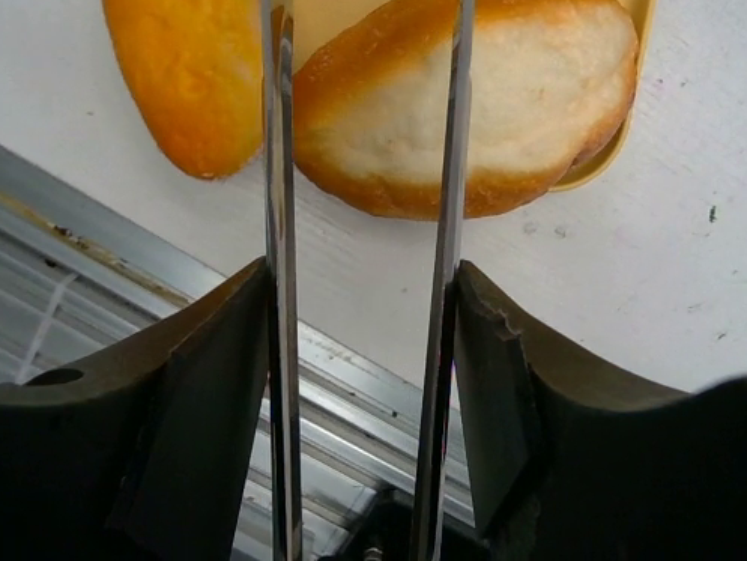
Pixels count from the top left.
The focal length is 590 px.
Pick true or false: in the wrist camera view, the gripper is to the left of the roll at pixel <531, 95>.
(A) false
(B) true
B
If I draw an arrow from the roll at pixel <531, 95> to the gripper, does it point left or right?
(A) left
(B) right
A
